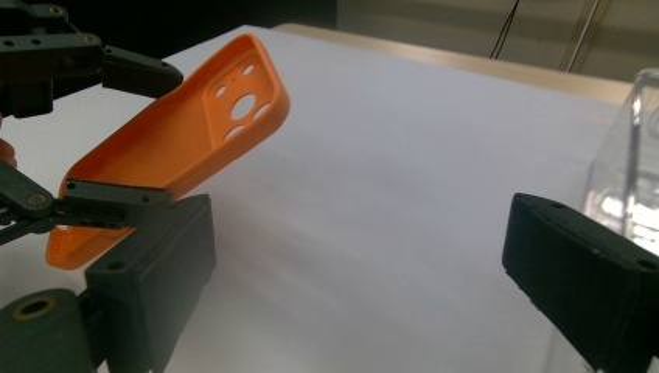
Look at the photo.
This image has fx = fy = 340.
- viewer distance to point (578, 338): 70 mm.
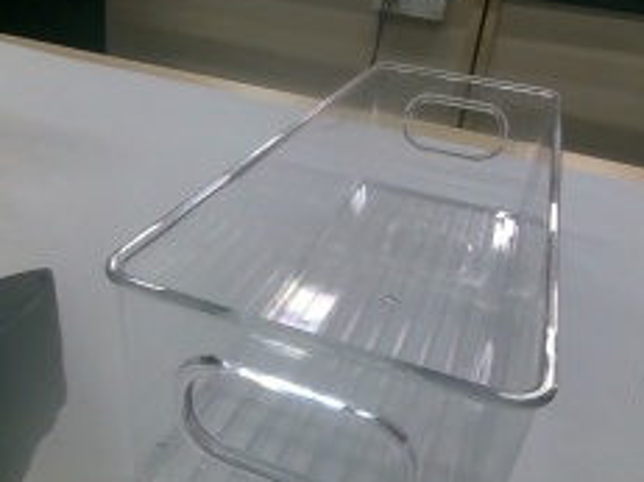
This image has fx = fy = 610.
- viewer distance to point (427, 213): 339 mm.
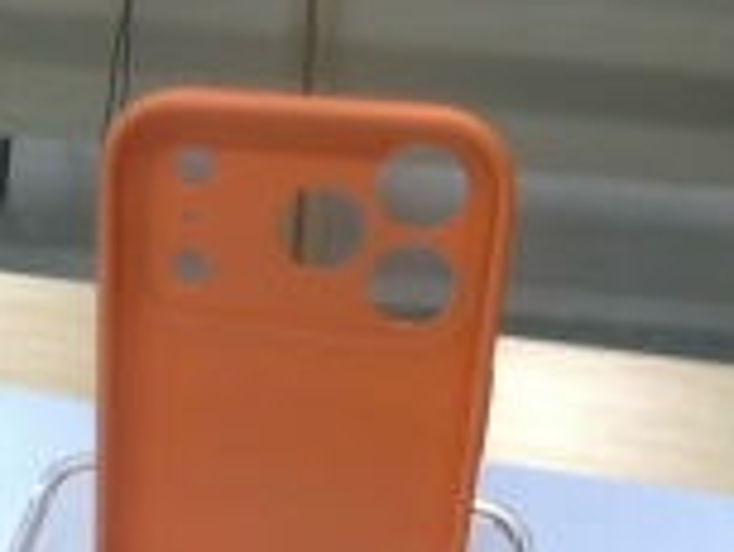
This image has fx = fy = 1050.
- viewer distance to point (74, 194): 1902 mm.
